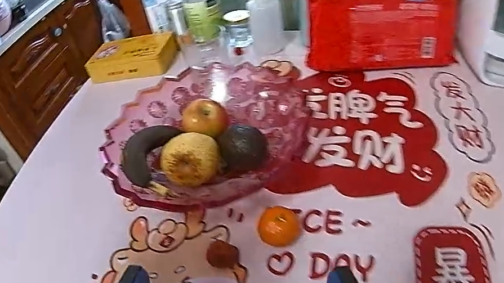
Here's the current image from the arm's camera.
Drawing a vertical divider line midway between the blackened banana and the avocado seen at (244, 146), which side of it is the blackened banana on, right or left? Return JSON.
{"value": "left"}
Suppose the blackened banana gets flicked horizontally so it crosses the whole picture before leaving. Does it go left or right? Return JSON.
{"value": "right"}
